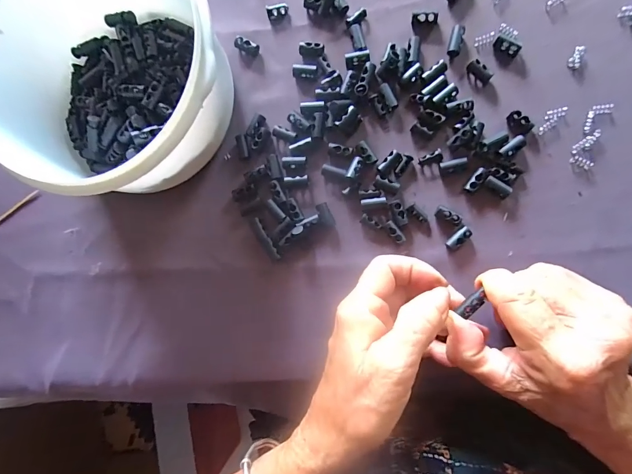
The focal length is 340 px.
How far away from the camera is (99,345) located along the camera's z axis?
0.274m

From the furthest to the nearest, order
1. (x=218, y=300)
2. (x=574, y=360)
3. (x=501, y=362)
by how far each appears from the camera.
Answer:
1. (x=218, y=300)
2. (x=501, y=362)
3. (x=574, y=360)

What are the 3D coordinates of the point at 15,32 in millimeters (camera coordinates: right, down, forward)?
(-206, -140, 234)

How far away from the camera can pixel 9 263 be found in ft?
0.940

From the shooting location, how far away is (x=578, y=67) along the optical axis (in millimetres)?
230

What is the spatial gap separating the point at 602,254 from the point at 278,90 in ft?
0.845

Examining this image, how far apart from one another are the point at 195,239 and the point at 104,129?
0.099 m

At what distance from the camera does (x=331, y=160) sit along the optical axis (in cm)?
25.6

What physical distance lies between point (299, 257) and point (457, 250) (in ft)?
0.373

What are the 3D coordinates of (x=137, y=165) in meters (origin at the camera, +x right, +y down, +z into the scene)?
(-0.102, -0.041, 0.193)

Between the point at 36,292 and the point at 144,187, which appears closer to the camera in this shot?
the point at 144,187

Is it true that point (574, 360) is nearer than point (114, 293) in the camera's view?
Yes

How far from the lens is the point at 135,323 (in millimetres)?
274

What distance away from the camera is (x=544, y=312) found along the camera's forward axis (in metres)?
0.175

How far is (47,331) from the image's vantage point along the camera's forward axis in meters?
0.282

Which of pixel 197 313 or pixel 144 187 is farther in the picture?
pixel 197 313

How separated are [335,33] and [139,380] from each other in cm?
30.9

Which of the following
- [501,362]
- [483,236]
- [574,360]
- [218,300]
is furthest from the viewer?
[218,300]

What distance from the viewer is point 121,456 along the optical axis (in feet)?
2.648

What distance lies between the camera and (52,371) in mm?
278

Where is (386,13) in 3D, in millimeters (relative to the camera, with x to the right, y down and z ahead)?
(52, -165, 252)

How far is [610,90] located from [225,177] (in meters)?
0.275

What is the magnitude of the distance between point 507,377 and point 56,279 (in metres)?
0.340
